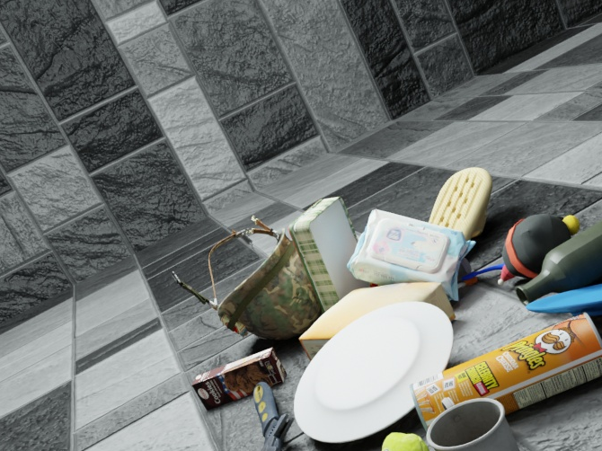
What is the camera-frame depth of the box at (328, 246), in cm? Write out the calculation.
Edges: (311, 205), (349, 292)
Physical size across the view ~ 16.1 cm
Apparent size = sqrt((349 - 311)**2 + (292 - 205)**2) = 95 px
Focal length ~ 820 px
Distance from the camera = focal length * physical size / apparent size = 820 * 16.1 / 95 = 139.0 cm
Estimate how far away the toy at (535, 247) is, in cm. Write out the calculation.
Edges: (565, 215), (502, 284)
Physical size across the view ~ 13.9 cm
Apparent size = sqrt((565 - 502)**2 + (284 - 215)**2) = 93 px
Distance from the camera = focal length * physical size / apparent size = 820 * 13.9 / 93 = 122.6 cm
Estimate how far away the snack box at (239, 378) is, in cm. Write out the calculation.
Edges: (197, 395), (281, 363)
Physical size across the view ~ 14.5 cm
Apparent size = sqrt((281 - 197)**2 + (395 - 363)**2) = 90 px
Distance from the camera = focal length * physical size / apparent size = 820 * 14.5 / 90 = 132.1 cm
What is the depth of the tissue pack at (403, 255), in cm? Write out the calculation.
Edges: (347, 263), (459, 293)
Physical size across the view ~ 18.3 cm
Apparent size = sqrt((459 - 347)**2 + (293 - 263)**2) = 116 px
Distance from the camera = focal length * physical size / apparent size = 820 * 18.3 / 116 = 129.4 cm
